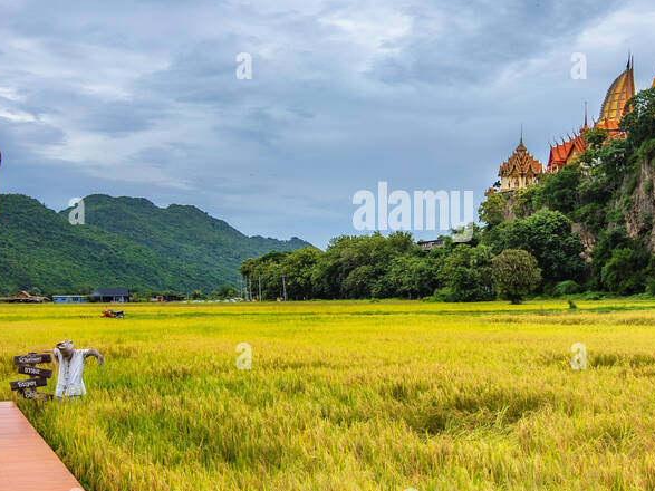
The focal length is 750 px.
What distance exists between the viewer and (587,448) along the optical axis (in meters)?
7.93

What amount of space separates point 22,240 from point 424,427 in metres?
81.1

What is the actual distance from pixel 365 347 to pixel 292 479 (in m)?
15.4

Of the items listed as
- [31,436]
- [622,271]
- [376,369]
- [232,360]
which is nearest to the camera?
[31,436]

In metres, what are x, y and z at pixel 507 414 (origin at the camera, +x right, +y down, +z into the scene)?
(2.71, 2.55, 10.94)

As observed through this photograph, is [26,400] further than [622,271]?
No

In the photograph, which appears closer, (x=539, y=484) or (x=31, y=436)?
(x=539, y=484)

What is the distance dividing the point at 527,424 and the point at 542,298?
69.4m

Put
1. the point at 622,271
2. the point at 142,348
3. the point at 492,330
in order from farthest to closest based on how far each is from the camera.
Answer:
the point at 622,271 → the point at 492,330 → the point at 142,348

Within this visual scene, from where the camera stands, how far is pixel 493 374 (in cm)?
1442

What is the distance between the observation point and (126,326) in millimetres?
39597

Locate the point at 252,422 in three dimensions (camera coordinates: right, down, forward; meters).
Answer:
(-0.97, 2.39, 10.19)

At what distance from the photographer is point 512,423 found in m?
10.2

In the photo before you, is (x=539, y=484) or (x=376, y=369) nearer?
(x=539, y=484)

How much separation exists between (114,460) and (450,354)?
12148 mm

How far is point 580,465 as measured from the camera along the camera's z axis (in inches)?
284

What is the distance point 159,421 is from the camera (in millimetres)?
11023

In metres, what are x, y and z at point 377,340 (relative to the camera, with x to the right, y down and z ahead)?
(1.72, 3.16, 24.52)

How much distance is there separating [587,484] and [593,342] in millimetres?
16772

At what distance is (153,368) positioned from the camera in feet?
58.2

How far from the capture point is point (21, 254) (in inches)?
3086

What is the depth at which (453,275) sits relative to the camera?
74022mm

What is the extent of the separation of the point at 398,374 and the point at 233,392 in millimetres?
3373
